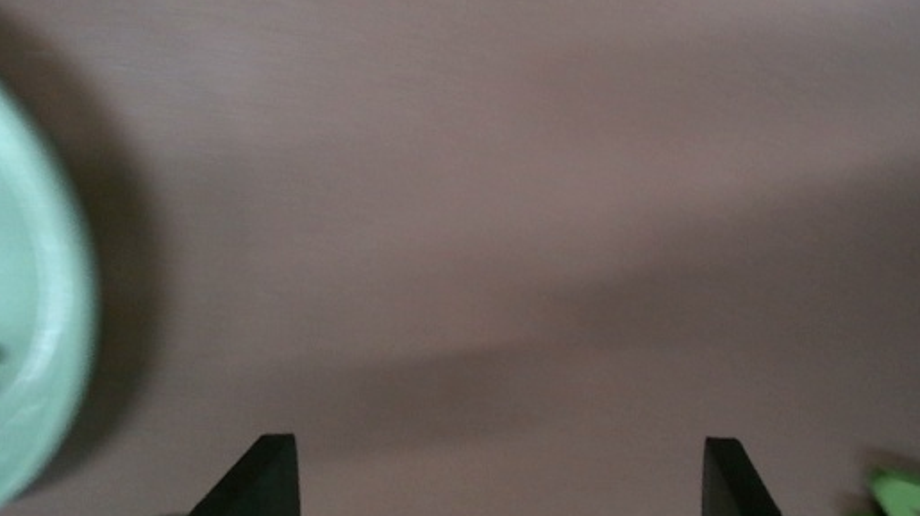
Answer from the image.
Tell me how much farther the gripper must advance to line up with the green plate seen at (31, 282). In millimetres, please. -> 73 millimetres
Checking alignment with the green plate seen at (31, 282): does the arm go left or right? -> left
